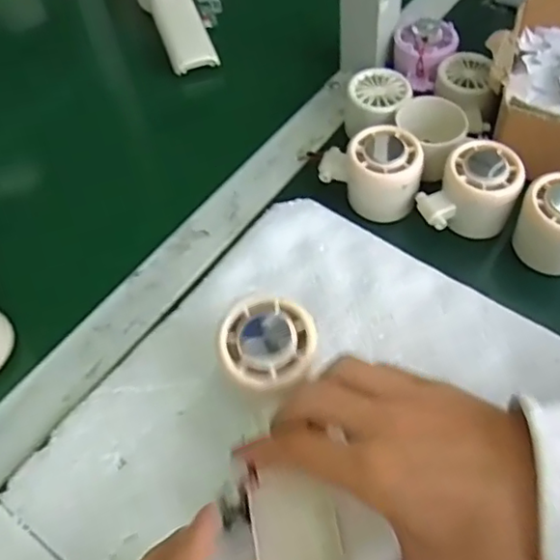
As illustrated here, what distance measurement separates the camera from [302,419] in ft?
1.012

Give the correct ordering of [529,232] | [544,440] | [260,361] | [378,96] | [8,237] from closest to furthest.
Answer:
[544,440] < [260,361] < [529,232] < [378,96] < [8,237]

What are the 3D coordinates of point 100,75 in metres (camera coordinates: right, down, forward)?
(-0.241, -0.278, 0.822)

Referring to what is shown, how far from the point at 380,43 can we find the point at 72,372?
358 millimetres

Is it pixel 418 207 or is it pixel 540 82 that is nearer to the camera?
pixel 418 207

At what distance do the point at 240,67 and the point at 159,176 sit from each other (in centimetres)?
19.9

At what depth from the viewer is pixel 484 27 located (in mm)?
603

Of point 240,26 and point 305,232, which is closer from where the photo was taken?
point 305,232

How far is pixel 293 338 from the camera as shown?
348 millimetres

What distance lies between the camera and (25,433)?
15.78 inches

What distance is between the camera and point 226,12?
0.821m

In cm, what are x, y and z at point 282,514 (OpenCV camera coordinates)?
(0.3, 12.0, 33.0)

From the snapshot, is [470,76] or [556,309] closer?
[556,309]

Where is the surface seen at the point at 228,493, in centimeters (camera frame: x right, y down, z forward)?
(-2.5, 10.8, 32.8)

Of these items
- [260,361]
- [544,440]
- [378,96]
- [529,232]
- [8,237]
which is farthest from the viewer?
[8,237]

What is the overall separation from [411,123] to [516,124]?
0.079m

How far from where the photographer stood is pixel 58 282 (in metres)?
0.836

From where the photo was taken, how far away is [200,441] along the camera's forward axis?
1.231ft

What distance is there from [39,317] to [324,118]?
494 millimetres

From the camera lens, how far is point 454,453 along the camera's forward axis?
266mm

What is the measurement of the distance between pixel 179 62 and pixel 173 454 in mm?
365

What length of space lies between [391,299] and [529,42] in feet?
0.978

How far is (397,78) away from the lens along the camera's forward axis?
0.488 m
